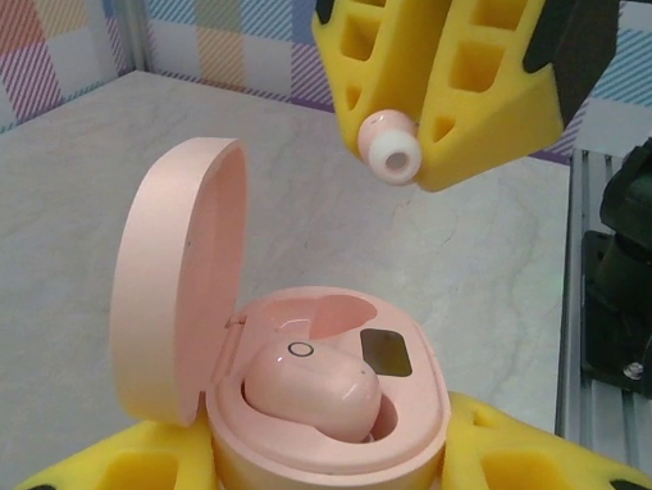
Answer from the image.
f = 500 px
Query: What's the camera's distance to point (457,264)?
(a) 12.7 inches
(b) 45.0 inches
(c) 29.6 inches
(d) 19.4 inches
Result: (d)
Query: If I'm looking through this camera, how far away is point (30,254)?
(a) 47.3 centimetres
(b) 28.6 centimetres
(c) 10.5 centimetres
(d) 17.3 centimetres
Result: (a)
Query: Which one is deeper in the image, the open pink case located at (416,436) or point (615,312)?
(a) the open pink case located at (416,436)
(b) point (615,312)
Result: (b)
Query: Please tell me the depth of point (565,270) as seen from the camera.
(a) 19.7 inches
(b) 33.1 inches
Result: (a)
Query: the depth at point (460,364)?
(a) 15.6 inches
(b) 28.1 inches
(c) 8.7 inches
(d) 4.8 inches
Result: (a)
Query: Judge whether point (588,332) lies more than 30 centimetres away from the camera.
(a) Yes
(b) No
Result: (a)
